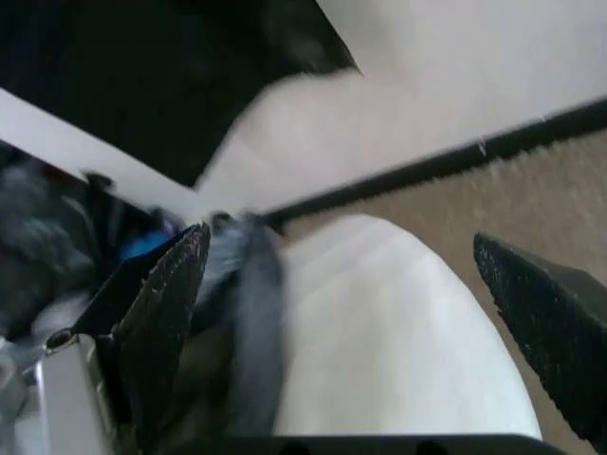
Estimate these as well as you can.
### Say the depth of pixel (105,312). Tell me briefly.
I'd estimate 7.4 cm.

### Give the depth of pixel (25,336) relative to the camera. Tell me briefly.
I'd say 59.0 cm.

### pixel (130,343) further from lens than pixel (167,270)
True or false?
False

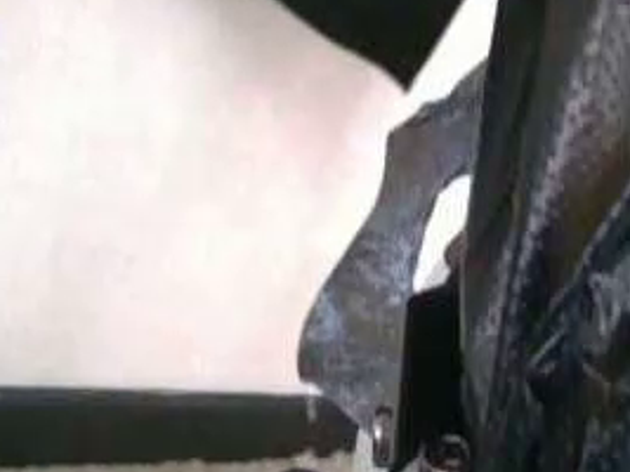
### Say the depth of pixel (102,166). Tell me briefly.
I'd estimate 46.7 cm.

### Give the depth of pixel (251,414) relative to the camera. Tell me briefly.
I'd say 62.5 cm.

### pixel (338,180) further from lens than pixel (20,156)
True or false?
True

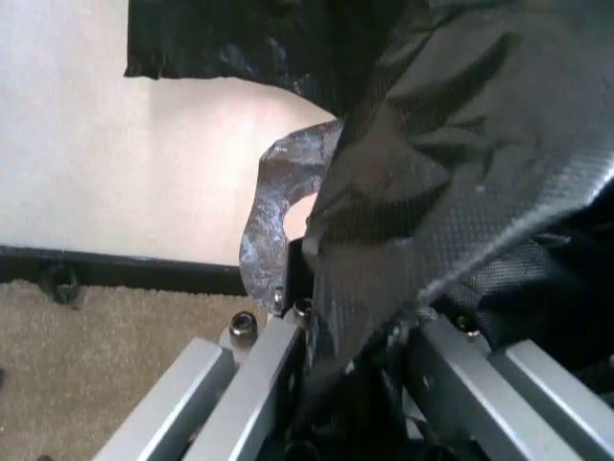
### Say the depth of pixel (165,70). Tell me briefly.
I'd estimate 26.3 cm.

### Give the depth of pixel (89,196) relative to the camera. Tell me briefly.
I'd say 38.8 cm.

